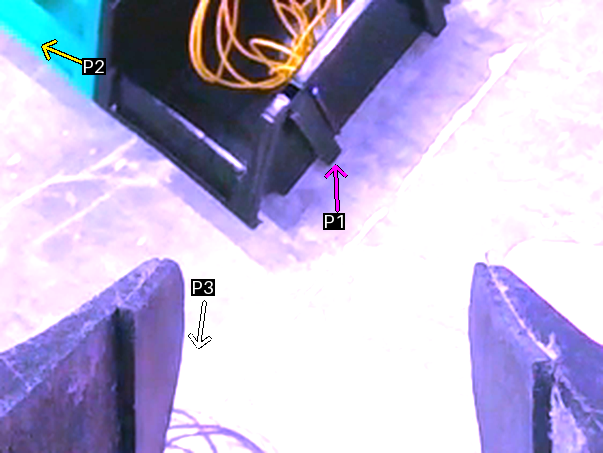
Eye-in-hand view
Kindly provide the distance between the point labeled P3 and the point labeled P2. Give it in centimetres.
About 19 centimetres.
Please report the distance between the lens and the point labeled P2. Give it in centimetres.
About 52 centimetres.
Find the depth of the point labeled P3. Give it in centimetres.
About 47 centimetres.
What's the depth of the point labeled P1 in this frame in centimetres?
About 48 centimetres.
